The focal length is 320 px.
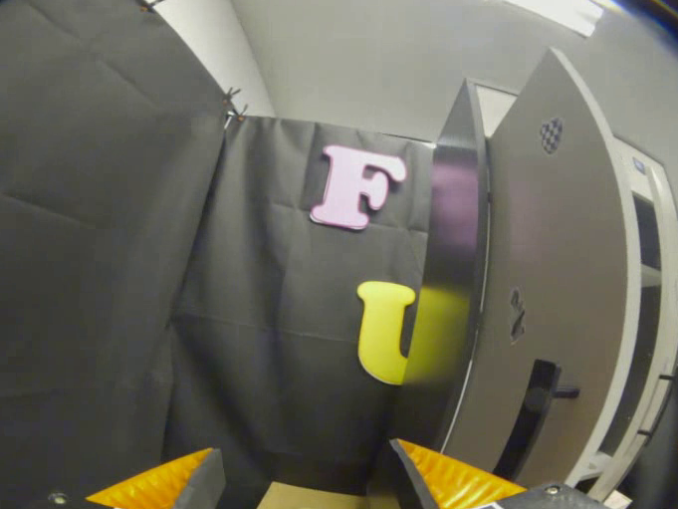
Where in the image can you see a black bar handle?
(534,414)

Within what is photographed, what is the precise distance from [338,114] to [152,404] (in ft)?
9.664

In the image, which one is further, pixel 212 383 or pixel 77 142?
pixel 212 383

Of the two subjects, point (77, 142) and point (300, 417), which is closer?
point (77, 142)

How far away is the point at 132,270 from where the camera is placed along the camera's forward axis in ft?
2.142

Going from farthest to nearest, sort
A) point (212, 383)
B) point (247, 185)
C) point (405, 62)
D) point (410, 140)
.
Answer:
point (405, 62)
point (410, 140)
point (247, 185)
point (212, 383)

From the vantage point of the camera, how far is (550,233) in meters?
0.259

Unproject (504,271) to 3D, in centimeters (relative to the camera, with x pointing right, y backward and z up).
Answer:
(20.3, -35.2, -1.8)

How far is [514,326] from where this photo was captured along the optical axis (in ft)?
0.970

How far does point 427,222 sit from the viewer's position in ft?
3.427

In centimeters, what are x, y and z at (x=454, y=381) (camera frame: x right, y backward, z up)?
(15.7, -36.9, -18.2)

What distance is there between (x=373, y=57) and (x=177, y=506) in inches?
104.40

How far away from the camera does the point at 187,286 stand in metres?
0.844

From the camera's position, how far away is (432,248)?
0.692 m

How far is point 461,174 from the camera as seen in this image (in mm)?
522

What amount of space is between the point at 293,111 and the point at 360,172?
221.8cm

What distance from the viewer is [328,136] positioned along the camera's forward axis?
3.697 feet

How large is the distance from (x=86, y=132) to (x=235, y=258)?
585mm
